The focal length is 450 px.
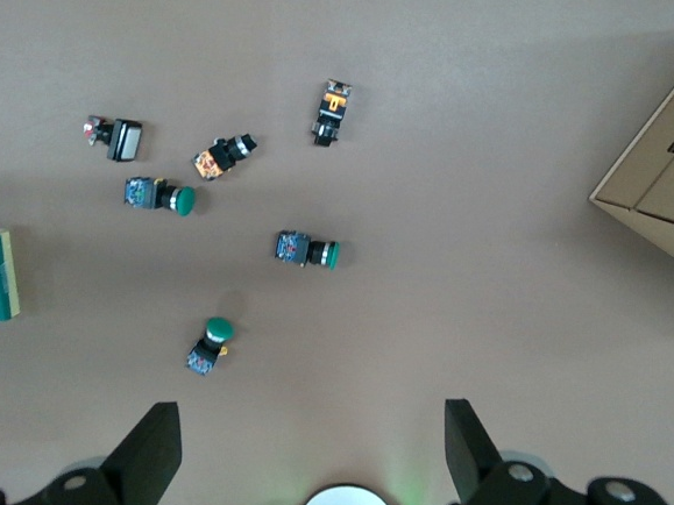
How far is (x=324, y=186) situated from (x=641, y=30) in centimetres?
42.1

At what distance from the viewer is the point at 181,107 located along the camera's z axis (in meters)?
0.556

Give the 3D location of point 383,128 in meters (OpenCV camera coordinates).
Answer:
(0.058, -0.155, 0.558)

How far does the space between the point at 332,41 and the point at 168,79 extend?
0.206 metres

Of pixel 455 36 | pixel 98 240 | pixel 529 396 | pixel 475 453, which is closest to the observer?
pixel 475 453

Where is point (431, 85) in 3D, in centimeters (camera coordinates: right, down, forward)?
(11.5, -20.4, 54.2)

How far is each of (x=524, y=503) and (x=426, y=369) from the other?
22.68 inches

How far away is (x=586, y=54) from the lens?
52.7 centimetres

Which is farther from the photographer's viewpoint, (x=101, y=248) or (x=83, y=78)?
(x=101, y=248)

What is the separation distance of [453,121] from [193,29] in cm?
33.3

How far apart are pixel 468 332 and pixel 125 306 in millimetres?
483

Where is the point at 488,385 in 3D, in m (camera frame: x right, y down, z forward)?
(0.221, 0.194, 0.656)

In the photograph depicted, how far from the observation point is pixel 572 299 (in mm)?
615

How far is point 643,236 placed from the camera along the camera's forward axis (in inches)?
22.90

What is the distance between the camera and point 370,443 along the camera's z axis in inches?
27.10

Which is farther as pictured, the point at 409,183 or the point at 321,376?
the point at 321,376

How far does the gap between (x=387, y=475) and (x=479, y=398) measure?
191 millimetres

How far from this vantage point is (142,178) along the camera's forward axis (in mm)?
567

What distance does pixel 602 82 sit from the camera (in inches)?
21.07

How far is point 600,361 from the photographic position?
25.20 inches

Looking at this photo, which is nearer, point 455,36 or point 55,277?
point 455,36

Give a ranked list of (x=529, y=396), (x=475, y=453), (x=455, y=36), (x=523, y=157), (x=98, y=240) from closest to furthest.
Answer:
1. (x=475, y=453)
2. (x=455, y=36)
3. (x=523, y=157)
4. (x=98, y=240)
5. (x=529, y=396)

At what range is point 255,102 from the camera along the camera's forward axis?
0.553m
